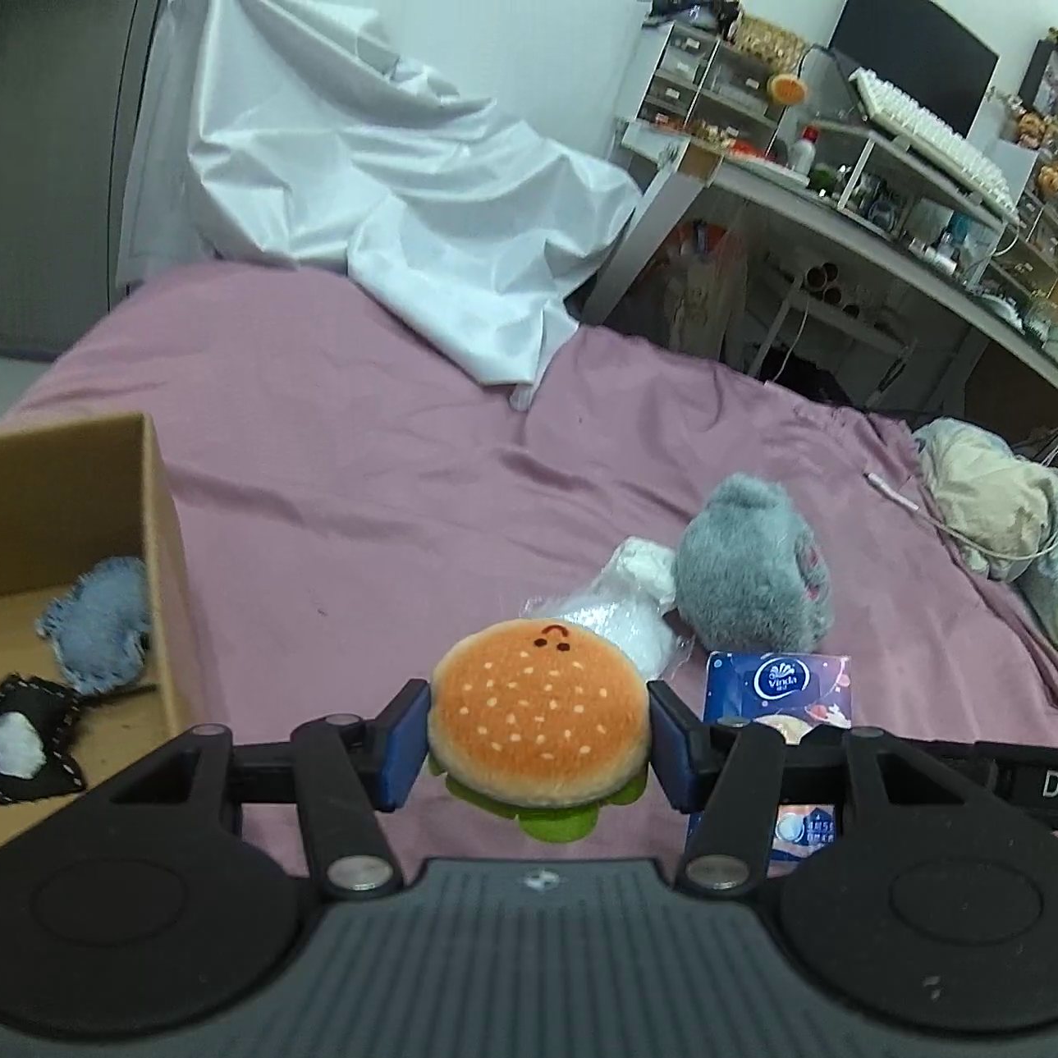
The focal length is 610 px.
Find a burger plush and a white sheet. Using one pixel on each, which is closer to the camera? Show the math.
Burger plush: pixel (538, 724), depth ≈ 12.3 cm
White sheet: pixel (338, 153), depth ≈ 60.2 cm
Depths: 12.3 < 60.2
Answer: burger plush
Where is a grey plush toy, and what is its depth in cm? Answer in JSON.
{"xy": [748, 565], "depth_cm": 28.0}
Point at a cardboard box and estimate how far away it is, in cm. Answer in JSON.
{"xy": [83, 491], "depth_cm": 20.8}
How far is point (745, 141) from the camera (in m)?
0.74
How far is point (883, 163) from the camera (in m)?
0.75
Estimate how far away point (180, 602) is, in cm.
20.2
